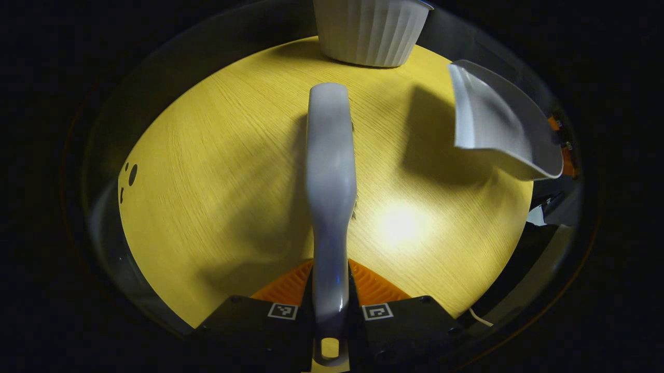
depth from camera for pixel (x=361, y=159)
About 17.4 cm.
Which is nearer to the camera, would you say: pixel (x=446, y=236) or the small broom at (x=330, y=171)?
The small broom at (x=330, y=171).
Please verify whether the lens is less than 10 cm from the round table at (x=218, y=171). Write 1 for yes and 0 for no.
0
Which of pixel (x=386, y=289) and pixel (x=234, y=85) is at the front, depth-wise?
Pixel (x=386, y=289).
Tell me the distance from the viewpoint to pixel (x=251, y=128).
About 18.0 cm.
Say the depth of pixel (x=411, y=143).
About 18.1 cm.
